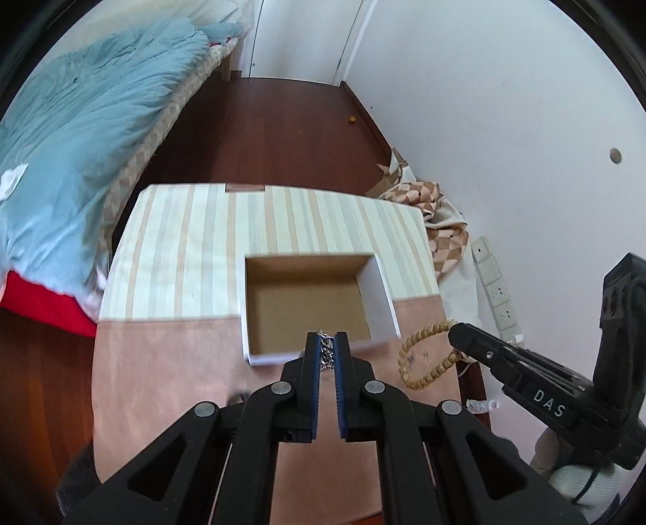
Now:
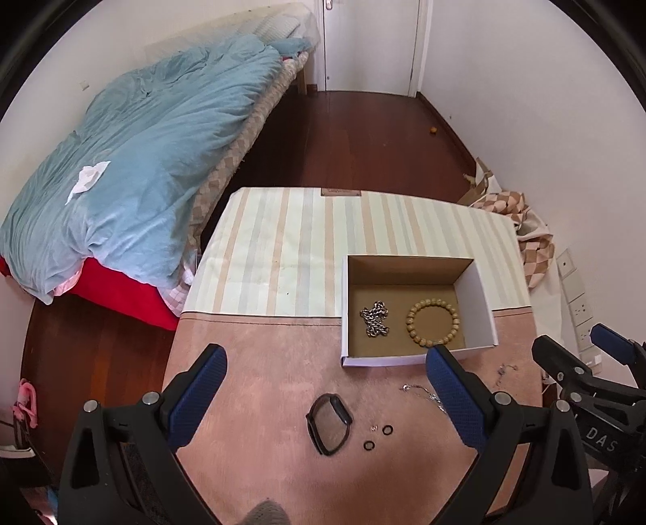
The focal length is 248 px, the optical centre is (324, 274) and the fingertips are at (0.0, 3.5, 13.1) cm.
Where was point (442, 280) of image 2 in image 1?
[344, 274]
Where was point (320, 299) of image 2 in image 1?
[224, 299]
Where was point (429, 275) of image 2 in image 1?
[331, 270]
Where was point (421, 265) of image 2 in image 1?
[321, 262]
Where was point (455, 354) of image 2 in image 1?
[355, 345]
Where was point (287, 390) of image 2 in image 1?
[202, 390]
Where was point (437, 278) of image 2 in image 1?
[339, 272]
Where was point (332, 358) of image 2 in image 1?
[239, 356]
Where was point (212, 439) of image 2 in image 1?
[143, 443]
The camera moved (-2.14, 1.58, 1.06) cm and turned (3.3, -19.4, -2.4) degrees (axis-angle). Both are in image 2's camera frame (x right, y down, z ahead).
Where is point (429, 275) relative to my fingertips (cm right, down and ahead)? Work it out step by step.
In image 1: (331, 270)
Lens distortion: too large to triangulate
Depth ≈ 32.1 cm
Right of the camera ≈ 14.5 cm
Down from the camera ≈ 0.1 cm
Offset = (right, down, depth) - fingertips = (14.5, 0.1, 32.1) - (0.0, 3.5, 13.1) = (14.5, -3.4, 19.0) cm
Between the fingers? no
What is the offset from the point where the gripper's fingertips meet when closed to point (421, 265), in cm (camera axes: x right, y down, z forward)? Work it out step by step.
In image 1: (321, 262)
Lens distortion: too large to triangulate
Depth ≈ 30.2 cm
Right of the camera ≈ 12.5 cm
Down from the camera ≈ -1.2 cm
Offset = (right, down, depth) - fingertips = (12.5, -1.2, 30.2) - (0.0, 3.5, 13.1) = (12.5, -4.7, 17.1) cm
Between the fingers? no
